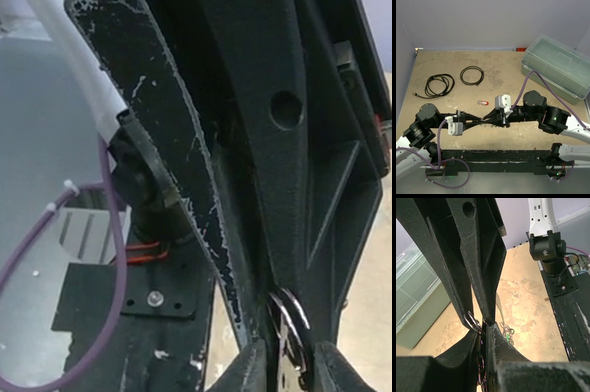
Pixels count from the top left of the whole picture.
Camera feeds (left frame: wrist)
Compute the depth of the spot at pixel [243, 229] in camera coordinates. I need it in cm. 15.7 centimetres
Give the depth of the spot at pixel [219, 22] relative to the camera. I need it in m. 0.136 metres
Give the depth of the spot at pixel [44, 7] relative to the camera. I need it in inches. 17.3 inches
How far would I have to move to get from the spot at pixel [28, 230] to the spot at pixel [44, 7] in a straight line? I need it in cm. 21.0 centimetres
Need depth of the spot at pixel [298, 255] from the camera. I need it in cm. 14.7 centimetres
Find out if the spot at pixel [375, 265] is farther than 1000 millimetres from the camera No
